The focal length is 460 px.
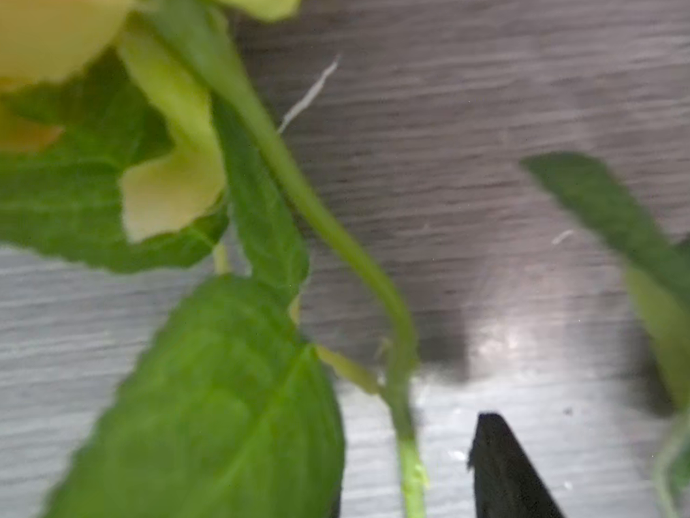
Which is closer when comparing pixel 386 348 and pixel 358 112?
pixel 358 112

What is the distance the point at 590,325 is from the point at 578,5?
66 millimetres

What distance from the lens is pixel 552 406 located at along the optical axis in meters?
0.113

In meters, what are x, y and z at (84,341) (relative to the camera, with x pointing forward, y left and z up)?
(0.112, 0.056, -0.016)

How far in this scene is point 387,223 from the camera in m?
0.098

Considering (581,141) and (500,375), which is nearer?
(581,141)

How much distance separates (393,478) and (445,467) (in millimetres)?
13

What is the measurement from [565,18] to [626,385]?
3.25 inches

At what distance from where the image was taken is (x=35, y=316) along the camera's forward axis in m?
0.111

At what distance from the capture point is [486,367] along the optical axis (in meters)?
0.110

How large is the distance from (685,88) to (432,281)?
0.064 m

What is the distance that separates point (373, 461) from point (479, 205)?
6.6 cm

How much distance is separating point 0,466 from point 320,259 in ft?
0.296

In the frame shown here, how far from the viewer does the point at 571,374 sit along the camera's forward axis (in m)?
0.109

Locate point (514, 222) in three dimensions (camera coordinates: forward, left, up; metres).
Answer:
(0.095, -0.037, 0.007)

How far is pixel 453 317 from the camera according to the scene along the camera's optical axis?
105mm

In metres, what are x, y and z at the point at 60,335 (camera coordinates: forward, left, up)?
(0.112, 0.061, -0.014)

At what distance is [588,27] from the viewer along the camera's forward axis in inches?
3.05

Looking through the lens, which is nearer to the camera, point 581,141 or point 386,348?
point 581,141

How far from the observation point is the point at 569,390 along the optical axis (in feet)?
0.363

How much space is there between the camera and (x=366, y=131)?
3.54 inches
